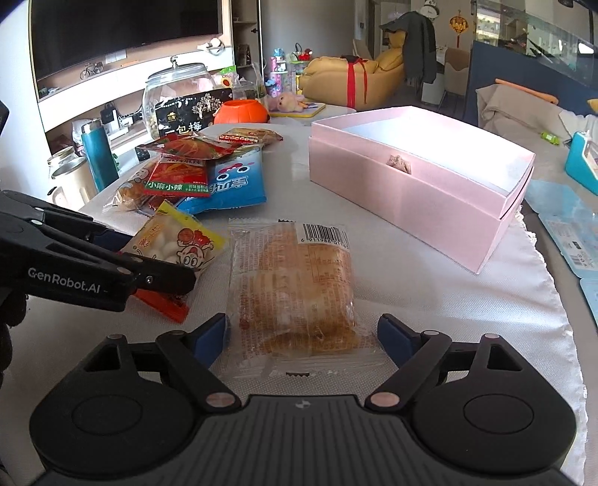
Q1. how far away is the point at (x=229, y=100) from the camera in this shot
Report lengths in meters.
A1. 0.719 m.

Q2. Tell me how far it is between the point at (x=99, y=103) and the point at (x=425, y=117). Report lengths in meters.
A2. 1.969 m.

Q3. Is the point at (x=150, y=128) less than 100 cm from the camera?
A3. Yes.

